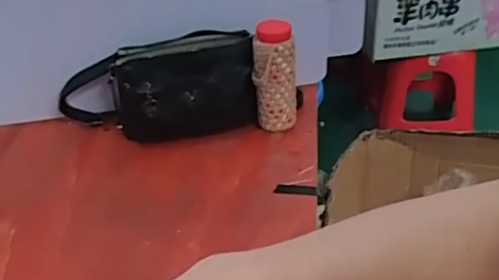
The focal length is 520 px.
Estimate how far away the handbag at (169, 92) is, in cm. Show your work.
Edge pixels: (58, 104), (249, 76)
Actual size ~ 27.7 cm
Size in pixels = sqrt((249 - 58)**2 + (104 - 76)**2) = 193 px
Depth = focal length * actual size / size in pixels = 520 * 27.7 / 193 = 74.6 cm
